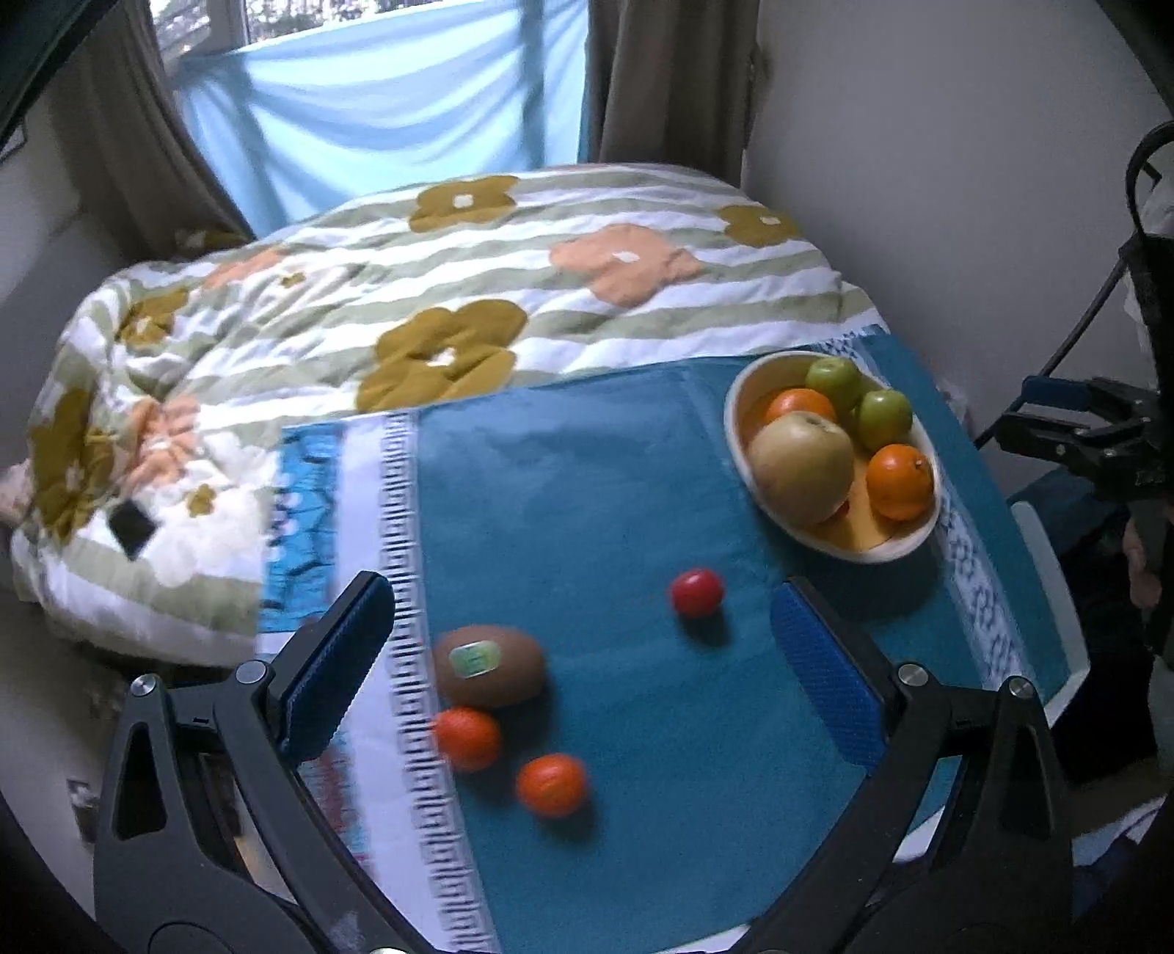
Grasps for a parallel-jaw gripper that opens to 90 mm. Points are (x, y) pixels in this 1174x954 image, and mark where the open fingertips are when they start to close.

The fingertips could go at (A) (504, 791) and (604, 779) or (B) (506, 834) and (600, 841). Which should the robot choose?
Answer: A

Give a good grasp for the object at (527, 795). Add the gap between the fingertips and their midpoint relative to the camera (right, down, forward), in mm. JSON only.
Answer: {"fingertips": [[504, 815], [604, 746]], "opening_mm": 72, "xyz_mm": [-17, 185, 200]}

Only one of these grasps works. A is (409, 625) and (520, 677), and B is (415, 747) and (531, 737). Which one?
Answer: B

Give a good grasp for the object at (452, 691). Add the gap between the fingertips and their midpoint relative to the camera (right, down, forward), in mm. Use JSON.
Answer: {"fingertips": [[427, 662], [547, 709]], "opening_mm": 76, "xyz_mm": [-57, 137, 231]}

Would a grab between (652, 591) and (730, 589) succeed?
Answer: Yes

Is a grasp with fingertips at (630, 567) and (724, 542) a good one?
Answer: No

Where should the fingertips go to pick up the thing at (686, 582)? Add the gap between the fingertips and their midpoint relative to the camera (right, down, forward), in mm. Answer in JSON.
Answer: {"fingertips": [[662, 573], [725, 622]], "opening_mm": 52, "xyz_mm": [69, 94, 269]}

